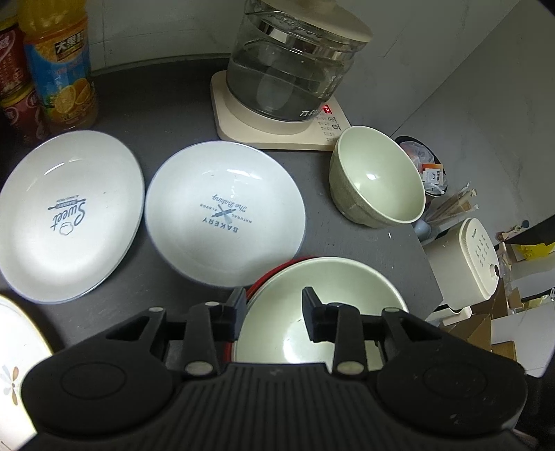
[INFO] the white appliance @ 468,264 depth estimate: 0.430 metres
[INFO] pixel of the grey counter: 167,115
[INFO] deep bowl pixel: 378,180
